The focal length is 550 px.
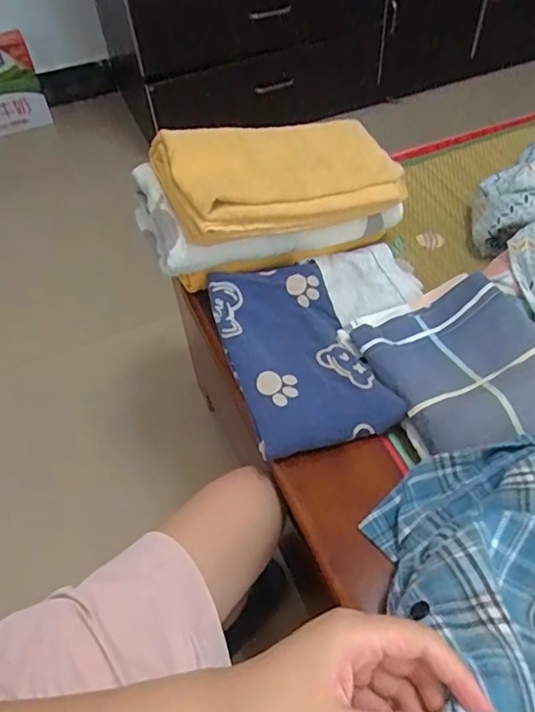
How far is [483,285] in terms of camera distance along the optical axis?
665mm

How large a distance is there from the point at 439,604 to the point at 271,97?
1.76m

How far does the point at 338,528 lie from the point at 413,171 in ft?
2.17

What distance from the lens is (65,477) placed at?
5.575ft

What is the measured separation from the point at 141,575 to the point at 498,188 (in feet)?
2.30

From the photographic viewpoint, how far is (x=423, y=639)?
0.27 m

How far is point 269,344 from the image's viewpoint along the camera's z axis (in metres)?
0.64

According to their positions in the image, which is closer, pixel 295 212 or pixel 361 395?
pixel 361 395

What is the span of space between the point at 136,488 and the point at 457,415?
1.30 metres

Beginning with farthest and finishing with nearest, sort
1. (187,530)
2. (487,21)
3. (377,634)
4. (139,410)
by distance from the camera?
(487,21)
(139,410)
(187,530)
(377,634)

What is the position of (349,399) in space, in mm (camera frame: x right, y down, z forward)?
(88, 46, 583)

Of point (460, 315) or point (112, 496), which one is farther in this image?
point (112, 496)

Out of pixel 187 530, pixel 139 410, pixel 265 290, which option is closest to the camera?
pixel 187 530

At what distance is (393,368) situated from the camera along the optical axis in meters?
0.61

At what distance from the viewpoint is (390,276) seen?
740mm

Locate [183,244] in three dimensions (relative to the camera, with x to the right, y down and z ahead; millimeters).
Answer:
(-97, -129, 631)

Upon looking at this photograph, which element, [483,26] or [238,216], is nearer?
[238,216]

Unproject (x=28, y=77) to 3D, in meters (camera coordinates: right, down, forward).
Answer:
(-0.741, -0.866, 1.688)

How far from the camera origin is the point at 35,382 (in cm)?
156.8

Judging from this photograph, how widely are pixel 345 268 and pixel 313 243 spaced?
6.9 centimetres

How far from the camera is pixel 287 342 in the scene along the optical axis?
64.6 centimetres

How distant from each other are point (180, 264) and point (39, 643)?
0.41 m

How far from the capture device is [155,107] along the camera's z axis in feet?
5.49
